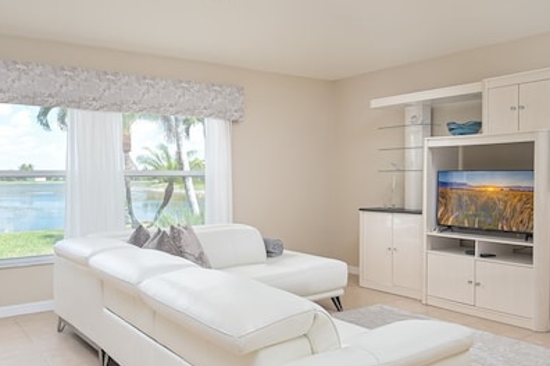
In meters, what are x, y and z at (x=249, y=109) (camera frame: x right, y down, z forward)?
(-0.33, -0.91, 5.98)

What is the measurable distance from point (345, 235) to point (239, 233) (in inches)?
95.4

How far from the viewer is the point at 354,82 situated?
659 centimetres

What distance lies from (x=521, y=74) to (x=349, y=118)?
2.48 metres

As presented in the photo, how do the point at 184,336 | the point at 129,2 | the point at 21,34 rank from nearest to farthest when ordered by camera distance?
the point at 184,336, the point at 129,2, the point at 21,34

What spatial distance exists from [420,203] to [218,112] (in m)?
2.47

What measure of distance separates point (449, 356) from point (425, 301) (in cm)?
313

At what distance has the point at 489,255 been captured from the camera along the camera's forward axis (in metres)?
4.75

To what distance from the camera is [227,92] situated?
222 inches

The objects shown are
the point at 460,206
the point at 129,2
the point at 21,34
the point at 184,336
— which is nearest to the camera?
the point at 184,336

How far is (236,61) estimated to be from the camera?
559cm

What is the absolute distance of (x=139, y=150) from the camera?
17.1ft

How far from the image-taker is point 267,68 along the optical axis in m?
5.99

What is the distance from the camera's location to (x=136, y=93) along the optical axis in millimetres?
4943

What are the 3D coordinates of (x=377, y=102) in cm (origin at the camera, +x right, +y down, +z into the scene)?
(115, -93, 575)

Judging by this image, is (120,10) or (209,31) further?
(209,31)

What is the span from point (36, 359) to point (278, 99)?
414 centimetres

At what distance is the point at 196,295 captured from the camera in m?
2.03

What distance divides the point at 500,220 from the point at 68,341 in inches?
152

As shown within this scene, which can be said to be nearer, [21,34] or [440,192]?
[21,34]

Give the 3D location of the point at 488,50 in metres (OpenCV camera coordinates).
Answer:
(2.12, -1.34, 5.17)

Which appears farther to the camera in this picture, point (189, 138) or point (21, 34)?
point (189, 138)

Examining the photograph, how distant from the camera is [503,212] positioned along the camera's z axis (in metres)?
4.69
